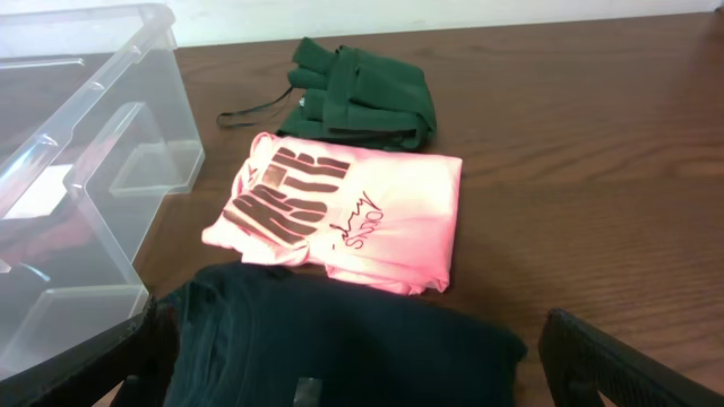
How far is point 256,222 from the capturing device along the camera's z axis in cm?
25.9

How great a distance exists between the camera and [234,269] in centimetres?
24.7

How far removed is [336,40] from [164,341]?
1.787ft

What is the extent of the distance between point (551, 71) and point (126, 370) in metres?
0.507

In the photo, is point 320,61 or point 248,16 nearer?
point 320,61

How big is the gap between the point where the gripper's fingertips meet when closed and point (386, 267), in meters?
0.147

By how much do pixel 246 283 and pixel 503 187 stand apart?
22.2cm

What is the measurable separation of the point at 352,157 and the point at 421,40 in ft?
1.061

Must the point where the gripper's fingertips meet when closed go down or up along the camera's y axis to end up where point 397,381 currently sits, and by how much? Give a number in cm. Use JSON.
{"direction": "down", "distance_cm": 5.8}

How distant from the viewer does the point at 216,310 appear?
0.744ft

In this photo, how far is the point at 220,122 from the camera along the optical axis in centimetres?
41.5

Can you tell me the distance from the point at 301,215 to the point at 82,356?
0.201 metres

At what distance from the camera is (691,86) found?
405mm

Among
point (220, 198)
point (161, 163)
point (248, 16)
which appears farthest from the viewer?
point (248, 16)

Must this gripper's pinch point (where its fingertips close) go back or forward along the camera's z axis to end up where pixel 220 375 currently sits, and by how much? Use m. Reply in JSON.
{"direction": "forward", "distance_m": 0.101}

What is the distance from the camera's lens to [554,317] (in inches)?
3.58

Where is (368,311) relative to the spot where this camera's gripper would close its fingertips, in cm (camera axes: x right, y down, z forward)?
(0.6, 3.0, 12.1)

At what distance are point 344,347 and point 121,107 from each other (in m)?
0.207

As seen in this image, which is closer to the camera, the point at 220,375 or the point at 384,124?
the point at 220,375

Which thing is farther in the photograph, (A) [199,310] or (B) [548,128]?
(B) [548,128]

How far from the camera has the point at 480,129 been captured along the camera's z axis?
0.374 m

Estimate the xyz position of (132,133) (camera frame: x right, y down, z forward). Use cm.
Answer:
(-15.8, -4.8, 25.4)

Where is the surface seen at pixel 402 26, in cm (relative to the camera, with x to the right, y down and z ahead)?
(6.7, -27.2, 56.7)

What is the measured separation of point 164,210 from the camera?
322 mm

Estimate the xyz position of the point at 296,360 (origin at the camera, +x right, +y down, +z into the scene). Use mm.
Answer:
(-33, 84, 194)

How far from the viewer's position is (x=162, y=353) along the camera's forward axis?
0.087 meters

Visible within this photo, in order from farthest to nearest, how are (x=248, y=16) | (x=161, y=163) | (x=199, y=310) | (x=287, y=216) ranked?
(x=248, y=16)
(x=161, y=163)
(x=287, y=216)
(x=199, y=310)
